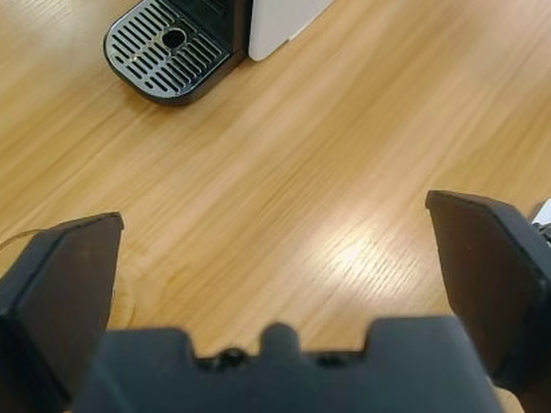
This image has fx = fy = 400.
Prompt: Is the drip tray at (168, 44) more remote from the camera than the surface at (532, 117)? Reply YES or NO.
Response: NO

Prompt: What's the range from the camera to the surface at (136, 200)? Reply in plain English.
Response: The estimated depth of the surface at (136, 200) from the camera is 31.2 cm.

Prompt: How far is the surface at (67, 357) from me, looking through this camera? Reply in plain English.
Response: The surface at (67, 357) has a depth from the camera of 8.4 cm.

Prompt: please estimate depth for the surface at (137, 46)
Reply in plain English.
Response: Seen from the camera, the surface at (137, 46) lies at a depth of 32.4 cm.

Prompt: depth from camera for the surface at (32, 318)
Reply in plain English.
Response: The distance from the camera to the surface at (32, 318) is 7.5 cm.

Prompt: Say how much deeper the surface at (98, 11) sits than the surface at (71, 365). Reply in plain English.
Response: The additional distance from the camera to the surface at (98, 11), beyond the surface at (71, 365), is 27.2 cm.

